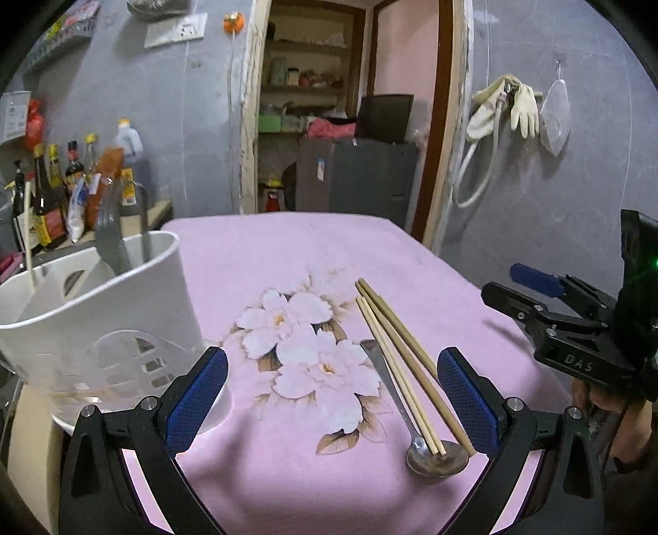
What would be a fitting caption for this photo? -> A robotic gripper reaches over a kitchen table set with chopsticks, a ladle and a utensil holder.
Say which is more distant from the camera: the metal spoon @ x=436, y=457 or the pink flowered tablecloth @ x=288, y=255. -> the pink flowered tablecloth
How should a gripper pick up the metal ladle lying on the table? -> Grip it firmly by its long handle and lift it gently so the round bowl doesn't swing or twist.
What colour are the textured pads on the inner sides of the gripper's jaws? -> The textured pads are blue.
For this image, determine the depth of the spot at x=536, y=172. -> about 56.9 cm
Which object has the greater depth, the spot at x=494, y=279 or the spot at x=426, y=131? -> the spot at x=426, y=131
